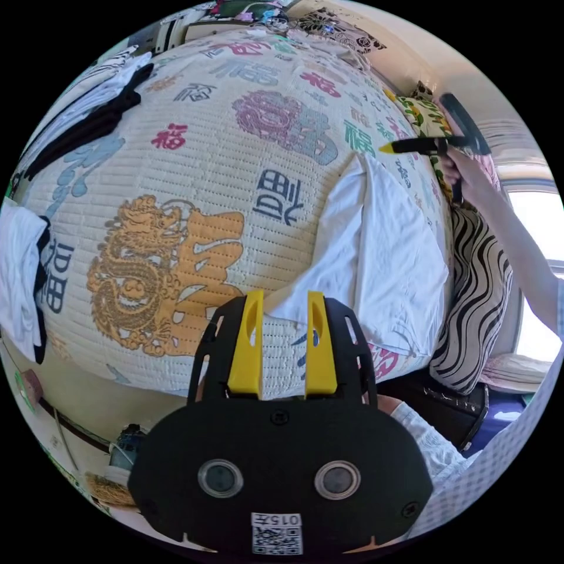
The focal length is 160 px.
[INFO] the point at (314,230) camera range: 19.3 centimetres
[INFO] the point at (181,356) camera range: 13.4 centimetres
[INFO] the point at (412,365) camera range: 35.6 centimetres
